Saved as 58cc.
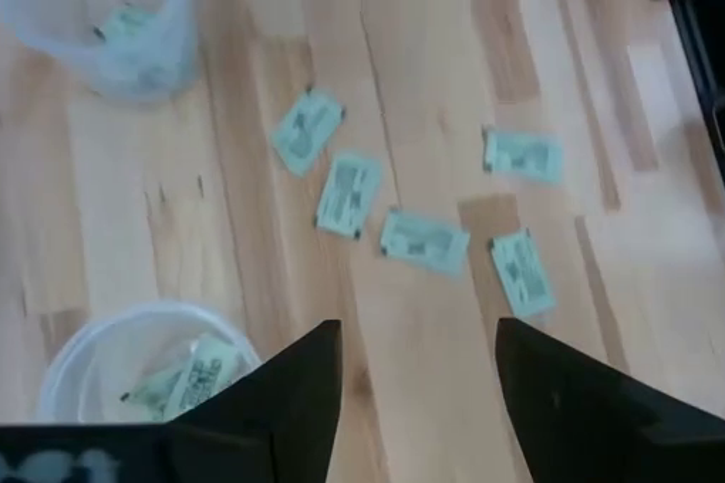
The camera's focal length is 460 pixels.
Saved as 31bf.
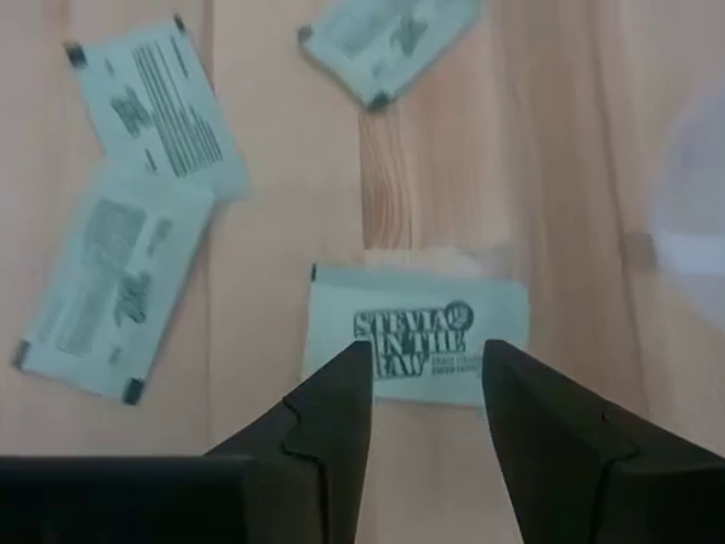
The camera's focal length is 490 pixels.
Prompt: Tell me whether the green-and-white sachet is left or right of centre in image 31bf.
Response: Left

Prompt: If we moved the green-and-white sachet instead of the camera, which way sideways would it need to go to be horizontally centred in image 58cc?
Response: Left

